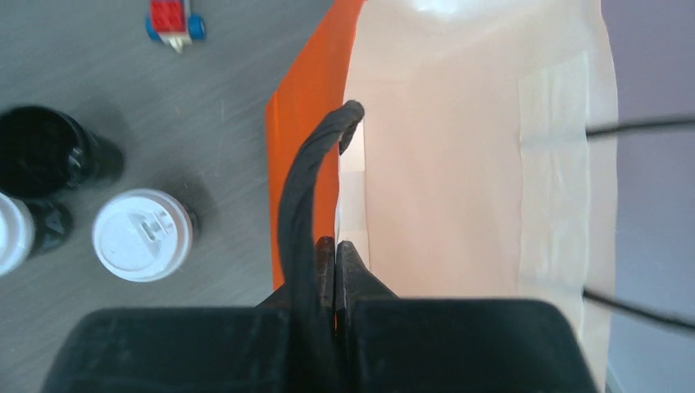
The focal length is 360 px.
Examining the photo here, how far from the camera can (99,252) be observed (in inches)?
13.09

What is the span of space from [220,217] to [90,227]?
0.155 metres

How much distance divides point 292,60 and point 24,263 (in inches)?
15.92

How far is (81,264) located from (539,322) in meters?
0.520

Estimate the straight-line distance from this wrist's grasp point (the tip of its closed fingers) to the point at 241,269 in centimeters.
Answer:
32.9

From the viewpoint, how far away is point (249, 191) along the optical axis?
0.446 metres

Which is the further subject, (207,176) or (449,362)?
(207,176)

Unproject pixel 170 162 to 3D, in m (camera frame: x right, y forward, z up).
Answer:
(-0.212, 0.435, 0.047)

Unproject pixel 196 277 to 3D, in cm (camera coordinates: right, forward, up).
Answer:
(-18.3, 43.9, -9.5)

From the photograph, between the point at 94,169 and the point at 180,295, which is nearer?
the point at 94,169

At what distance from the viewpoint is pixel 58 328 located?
1.386ft

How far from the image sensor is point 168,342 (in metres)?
0.031

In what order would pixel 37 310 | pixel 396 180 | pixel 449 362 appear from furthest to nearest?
pixel 37 310 > pixel 396 180 > pixel 449 362

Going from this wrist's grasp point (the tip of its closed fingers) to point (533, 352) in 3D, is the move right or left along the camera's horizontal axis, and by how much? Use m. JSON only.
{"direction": "right", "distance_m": 0.020}

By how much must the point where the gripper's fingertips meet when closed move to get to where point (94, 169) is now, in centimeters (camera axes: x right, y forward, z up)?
(-24.9, 20.6, 5.0)

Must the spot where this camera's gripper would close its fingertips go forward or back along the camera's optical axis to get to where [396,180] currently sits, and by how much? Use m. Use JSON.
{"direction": "forward", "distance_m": 0.202}

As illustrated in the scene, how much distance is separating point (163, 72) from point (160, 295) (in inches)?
10.82

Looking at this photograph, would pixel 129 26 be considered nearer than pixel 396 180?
No

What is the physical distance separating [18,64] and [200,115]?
0.707 feet

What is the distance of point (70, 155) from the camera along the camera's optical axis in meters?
0.392

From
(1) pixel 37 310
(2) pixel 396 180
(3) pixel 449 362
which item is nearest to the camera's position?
(3) pixel 449 362

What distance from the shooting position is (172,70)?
43.4cm

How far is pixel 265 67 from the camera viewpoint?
1.463ft

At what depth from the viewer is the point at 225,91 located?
44.1 cm

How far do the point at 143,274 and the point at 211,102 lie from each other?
22.1 centimetres

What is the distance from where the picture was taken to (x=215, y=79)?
0.439 meters

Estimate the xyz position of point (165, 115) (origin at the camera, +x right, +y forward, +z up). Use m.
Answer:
(-0.218, 0.433, 0.105)
